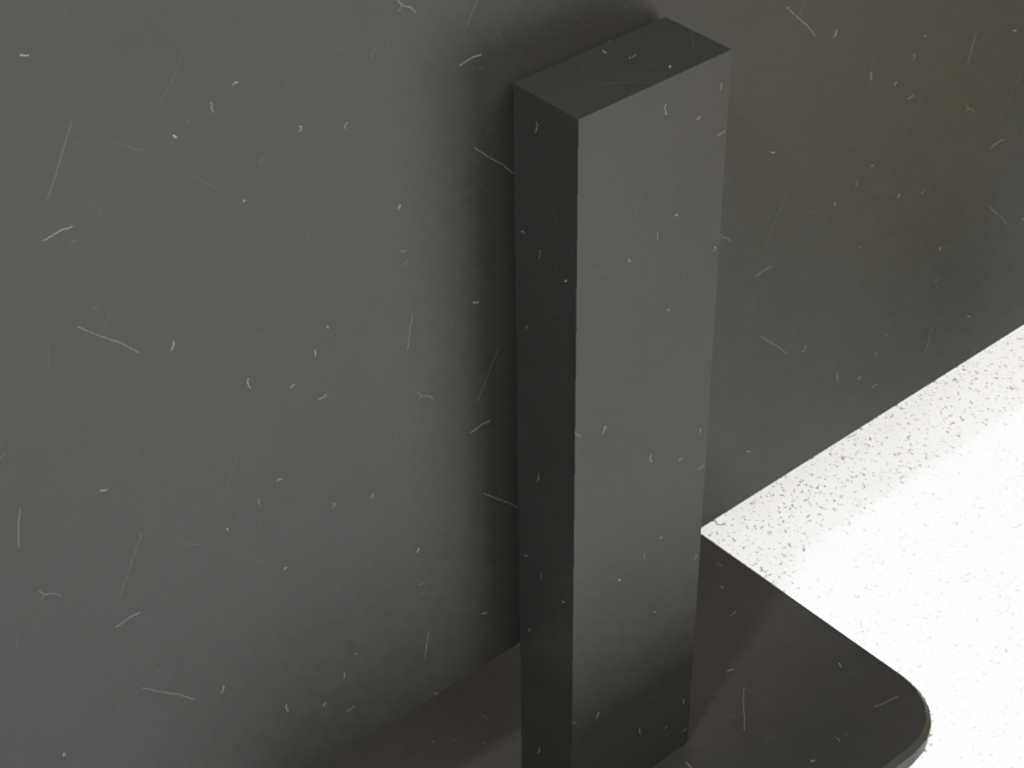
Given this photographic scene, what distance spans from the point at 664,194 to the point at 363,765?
253mm

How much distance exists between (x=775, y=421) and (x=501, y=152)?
19.8 centimetres

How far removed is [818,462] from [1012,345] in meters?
0.126

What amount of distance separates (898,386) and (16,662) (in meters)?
0.362

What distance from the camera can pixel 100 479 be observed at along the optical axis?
0.476 metres

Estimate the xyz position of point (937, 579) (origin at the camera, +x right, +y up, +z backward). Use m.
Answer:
(0.165, -0.076, -0.763)

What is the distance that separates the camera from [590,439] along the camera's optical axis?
0.560 m

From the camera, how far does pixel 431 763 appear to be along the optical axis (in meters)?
0.678

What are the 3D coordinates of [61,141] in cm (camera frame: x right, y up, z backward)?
(-9.7, 5.2, -42.2)

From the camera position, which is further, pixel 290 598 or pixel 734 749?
pixel 734 749

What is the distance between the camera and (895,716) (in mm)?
693

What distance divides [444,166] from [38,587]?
147mm

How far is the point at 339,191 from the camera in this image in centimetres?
48.5

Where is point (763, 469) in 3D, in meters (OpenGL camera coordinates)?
(0.088, -0.030, -0.686)

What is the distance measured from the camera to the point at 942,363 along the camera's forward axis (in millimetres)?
737

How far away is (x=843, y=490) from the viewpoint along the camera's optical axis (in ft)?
2.641

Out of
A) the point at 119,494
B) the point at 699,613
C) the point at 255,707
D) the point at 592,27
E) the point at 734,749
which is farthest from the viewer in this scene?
the point at 699,613

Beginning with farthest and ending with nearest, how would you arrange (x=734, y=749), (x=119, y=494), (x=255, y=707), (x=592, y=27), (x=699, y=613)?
(x=699, y=613) > (x=734, y=749) > (x=255, y=707) > (x=592, y=27) > (x=119, y=494)

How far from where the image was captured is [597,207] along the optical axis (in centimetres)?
51.3

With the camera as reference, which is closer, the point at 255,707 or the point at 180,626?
the point at 180,626

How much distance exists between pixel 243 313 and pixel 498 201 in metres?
0.083

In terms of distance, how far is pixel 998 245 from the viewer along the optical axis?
2.375ft

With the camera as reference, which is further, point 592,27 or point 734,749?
point 734,749
